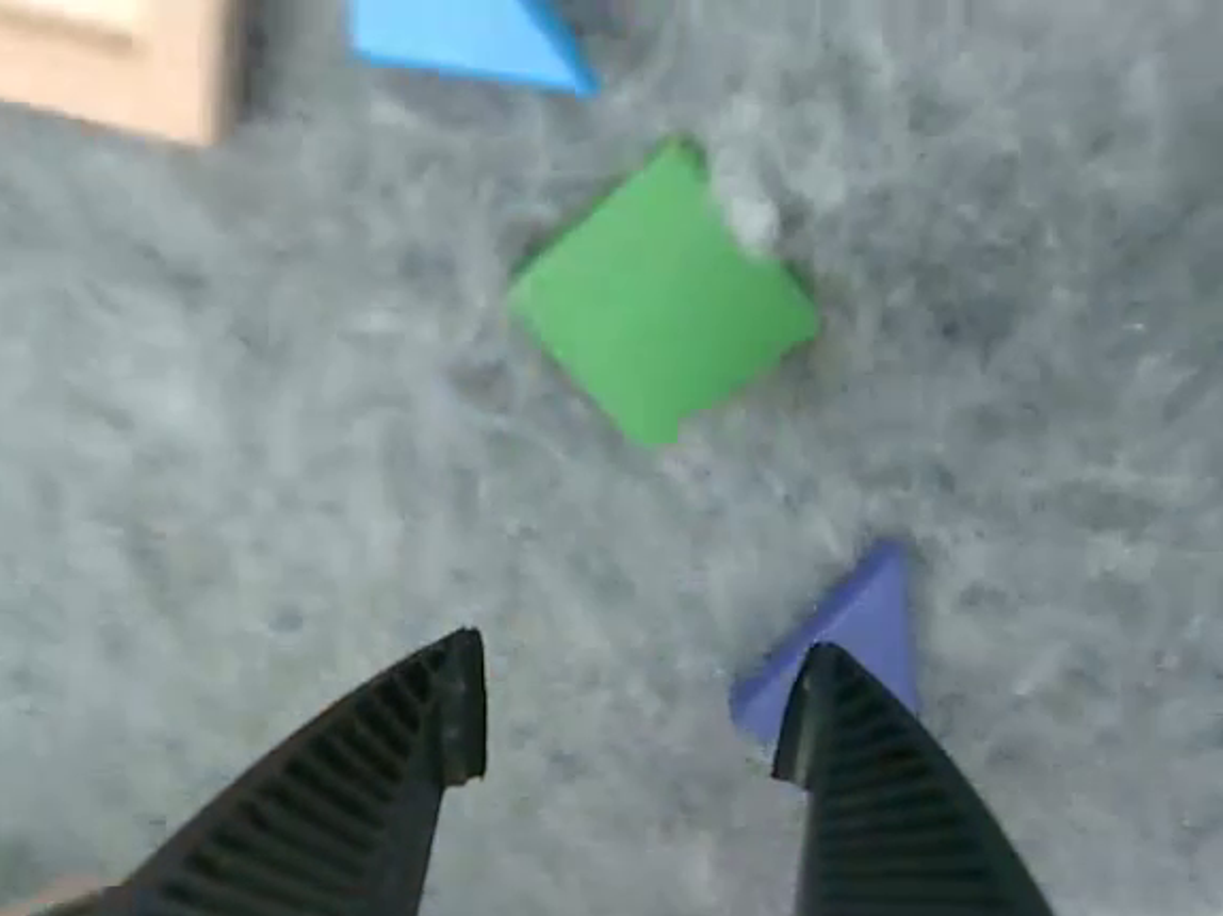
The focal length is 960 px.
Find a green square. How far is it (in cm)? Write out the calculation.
Position in the image: (648, 299)
Endpoints: (591, 213), (731, 393)
Apparent size = sqrt((731 - 591)^2 + (393 - 213)^2) = 228 px
Physical size ≈ 3.5 cm
Distance = focal length * physical size / apparent size = 960 * 3.5 / 228 = 14.7 cm
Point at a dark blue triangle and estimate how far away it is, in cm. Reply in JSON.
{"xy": [861, 616], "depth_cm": 16.9}
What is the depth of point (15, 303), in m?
0.161
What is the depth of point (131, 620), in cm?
19.2
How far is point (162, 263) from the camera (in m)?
0.156
